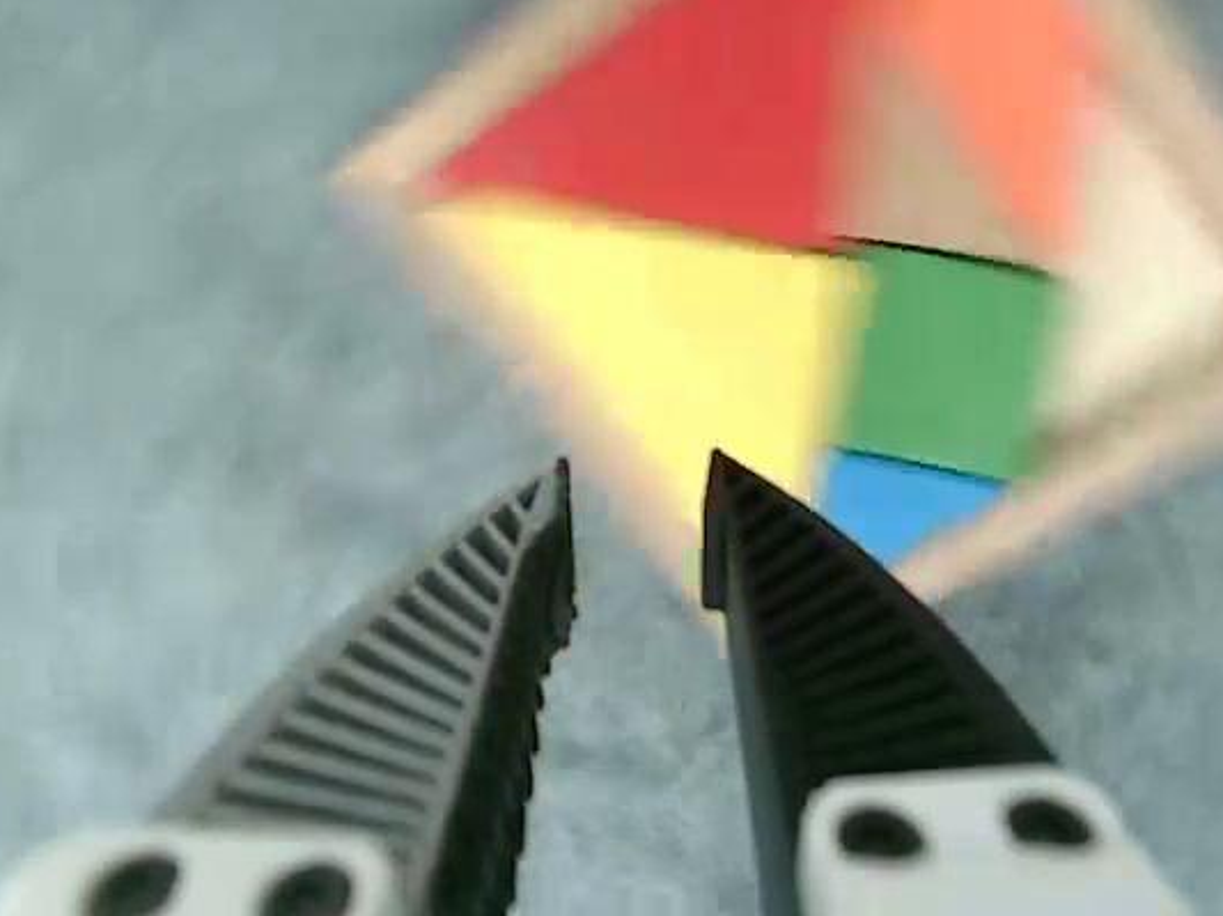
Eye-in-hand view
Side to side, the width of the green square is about 29 mm.
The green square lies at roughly 163 mm from the camera.
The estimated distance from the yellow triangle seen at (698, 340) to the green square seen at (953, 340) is 40 mm.
